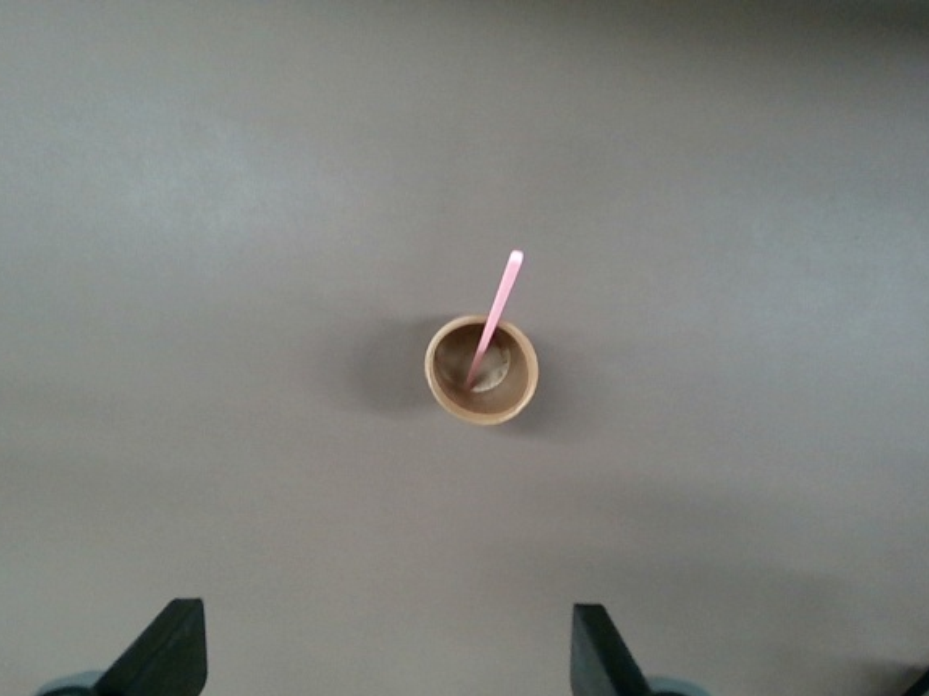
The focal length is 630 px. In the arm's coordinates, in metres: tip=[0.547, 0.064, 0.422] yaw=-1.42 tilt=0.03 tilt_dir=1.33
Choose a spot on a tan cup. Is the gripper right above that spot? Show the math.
Tan cup: at (519, 378)
Going straight down, the gripper lands at: (433, 406)
Gap right in the picture ≈ 0.071 m
Gap up in the picture ≈ 0.033 m
Picture right, in the arm's axes = (cos(yaw), sin(yaw)) = (cos(-1.42), sin(-1.42)) = (0.150, -0.989)
Picture up, in the arm's axes = (-sin(yaw), cos(yaw)) = (0.989, 0.150)
Move = gap right × picture right + gap up × picture up = 0.071 × (0.150, -0.989) + 0.033 × (0.989, 0.150) = (0.043, -0.065) m
Goal = tip + move = (0.547, 0.064) + (0.043, -0.065) = (0.590, -0.001) m
Length of the move = √(0.043² + (-0.065)²) = 0.078 m
Lined up (within 0.02 m)? 0.078 ≥ 0.02, so no
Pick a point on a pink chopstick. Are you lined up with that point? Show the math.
Pink chopstick: at (516, 259)
Going straight down, the gripper lands at: (433, 406)
Gap right in the picture ≈ 0.056 m
Gap up in the picture ≈ 0.115 m
Picture right, in the arm's axes = (cos(yaw), sin(yaw)) = (cos(-1.42), sin(-1.42)) = (0.150, -0.989)
Picture up, in the arm's axes = (-sin(yaw), cos(yaw)) = (0.989, 0.150)
Move = gap right × picture right + gap up × picture up = 0.056 × (0.150, -0.989) + 0.115 × (0.989, 0.150) = (0.122, -0.038) m
Goal = tip + move = (0.547, 0.064) + (0.122, -0.038) = (0.669, 0.026) m
Length of the move = √(0.122² + (-0.038)²) = 0.128 m
Lined up (within 0.02 m)? 0.128 ≥ 0.02, so no
